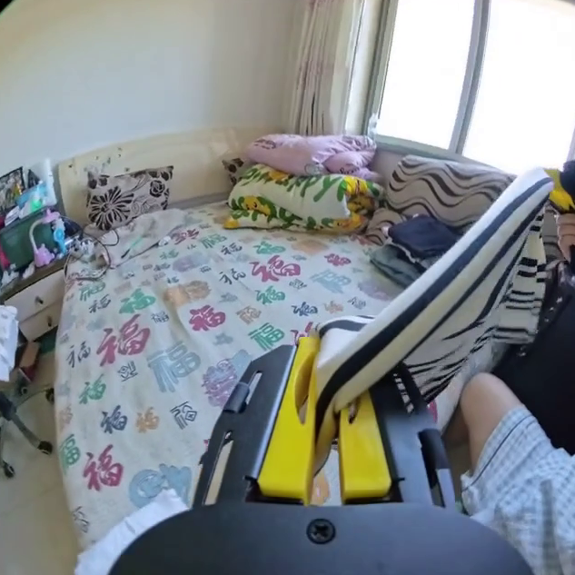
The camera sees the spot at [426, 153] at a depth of 1395 mm.
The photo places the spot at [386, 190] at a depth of 1371 mm.
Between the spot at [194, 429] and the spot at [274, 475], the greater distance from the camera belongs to the spot at [194, 429].
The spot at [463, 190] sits 1001 mm from the camera.
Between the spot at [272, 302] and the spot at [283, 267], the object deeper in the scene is the spot at [283, 267].
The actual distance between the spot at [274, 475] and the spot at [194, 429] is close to 578 mm.
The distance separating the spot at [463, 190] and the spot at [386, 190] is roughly 459 mm.
